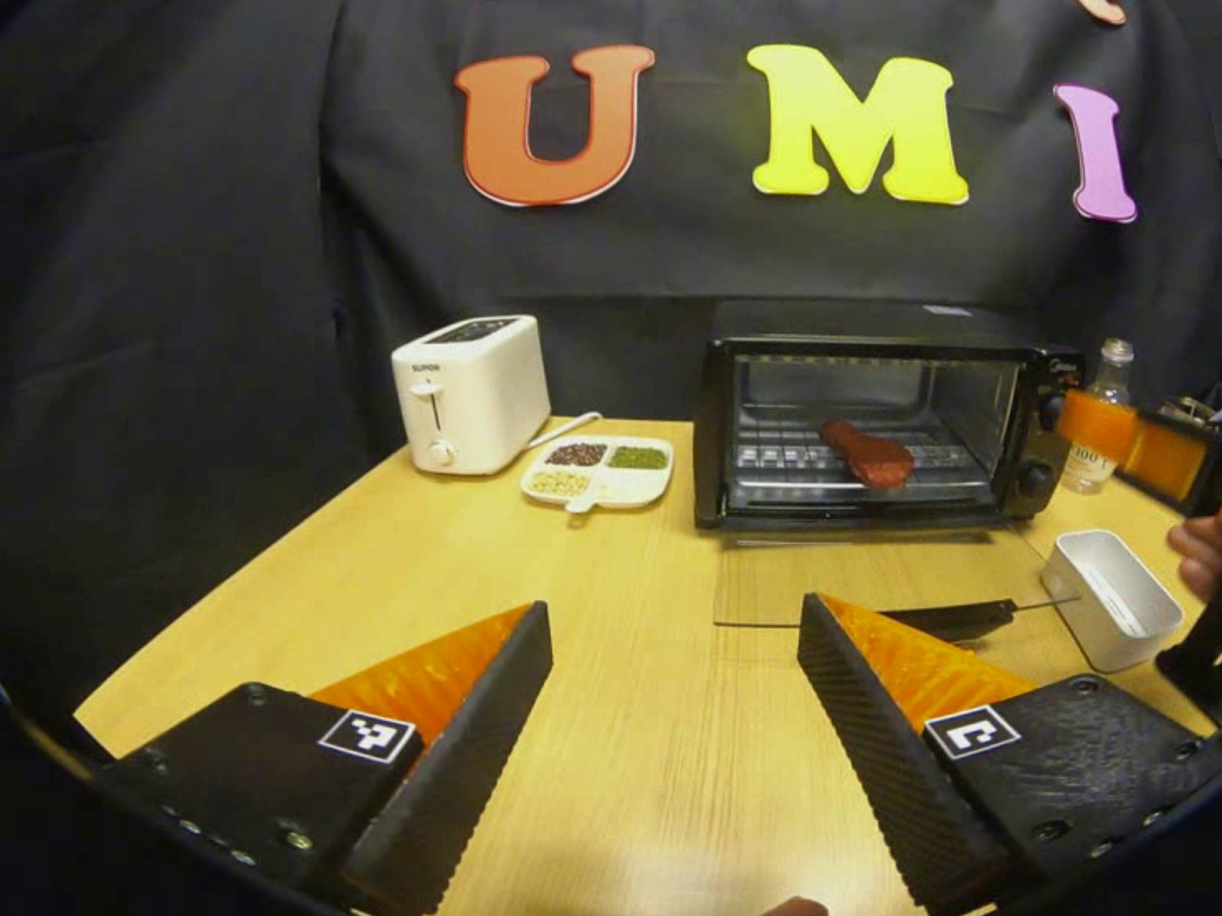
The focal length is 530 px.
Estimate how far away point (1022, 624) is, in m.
0.286
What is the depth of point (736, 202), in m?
0.676
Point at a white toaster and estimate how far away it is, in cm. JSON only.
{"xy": [467, 372], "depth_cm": 48.6}
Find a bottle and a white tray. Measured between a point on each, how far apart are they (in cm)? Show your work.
Bottle: pixel (1092, 468), depth ~ 42.7 cm
White tray: pixel (629, 488), depth ~ 49.9 cm
Difference in the image plane ~ 48.6 cm
Depth difference = 49.9 - 42.7 = 7.2 cm
Straight-line distance = sqrt(difference in the image plane**2 + depth difference**2) = sqrt(48.6**2 + 7.2**2) = 49.1 cm
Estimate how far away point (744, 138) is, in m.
0.655
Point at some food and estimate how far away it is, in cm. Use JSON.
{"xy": [878, 460], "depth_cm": 44.5}
